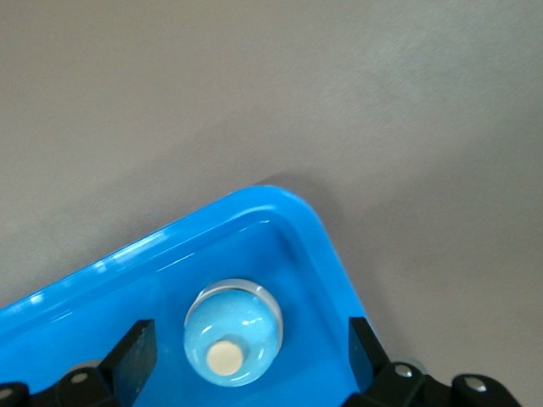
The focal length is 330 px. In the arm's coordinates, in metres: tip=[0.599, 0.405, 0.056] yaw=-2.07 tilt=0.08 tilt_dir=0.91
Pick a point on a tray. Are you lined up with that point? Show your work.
Tray: at (128, 271)
Where the gripper would land: (262, 288)
Error right in the image ≈ -0.077 m
Error up in the image ≈ 0.017 m
Image right, in the arm's axes = (cos(yaw), sin(yaw)) = (cos(-2.07), sin(-2.07)) = (-0.479, -0.878)
Image up, in the arm's axes = (-sin(yaw), cos(yaw)) = (0.878, -0.479)
Move = error right * image right + error up * image up = -0.077 * (-0.479, -0.878) + 0.017 * (0.878, -0.479) = (0.052, 0.059) m
Goal = tip + move = (0.599, 0.405) + (0.052, 0.059) = (0.651, 0.464) m
Distance to move = sqrt(0.052^2 + 0.059^2) = 0.079 m
Lined up (within 0.02 m)? 0.079 >= 0.02, so no
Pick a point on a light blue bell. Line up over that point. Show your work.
Light blue bell: at (233, 333)
Where the gripper would land: (262, 288)
Error right in the image ≈ -0.014 m
Error up in the image ≈ -0.018 m
Image right, in the arm's axes = (cos(yaw), sin(yaw)) = (cos(-2.07), sin(-2.07)) = (-0.479, -0.878)
Image up, in the arm's axes = (-sin(yaw), cos(yaw)) = (0.878, -0.479)
Move = error right * image right + error up * image up = -0.014 * (-0.479, -0.878) + (-0.018) * (0.878, -0.479) = (-0.009, 0.021) m
Goal = tip + move = (0.599, 0.405) + (-0.009, 0.021) = (0.590, 0.426) m
Distance to move = sqrt((-0.009)^2 + 0.021^2) = 0.023 m
Lined up already (within 0.02 m)? 0.023 >= 0.02, so no
